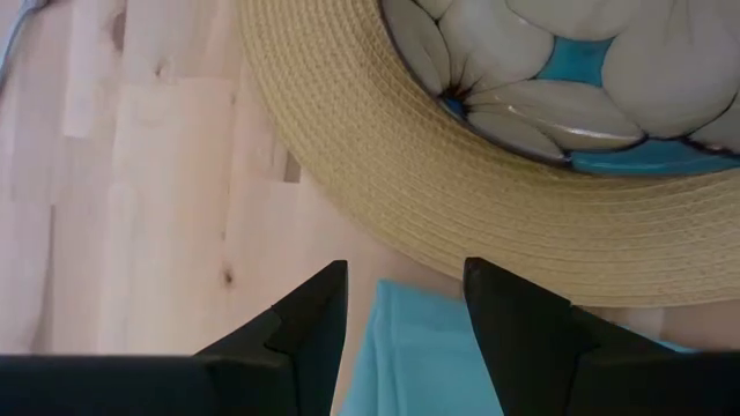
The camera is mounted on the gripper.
1. how far away is the surface at (693, 252) from the camera in this shot
(Unit: inches)
Depth: 6.2 in.
2. distance from camera to the surface at (357, 86) in inches?
About 7.7 in from the camera.
3. Which is farther from the spot the photo was taken from, the surface at (34, 165) or the surface at (556, 298)?
My answer is the surface at (34, 165).
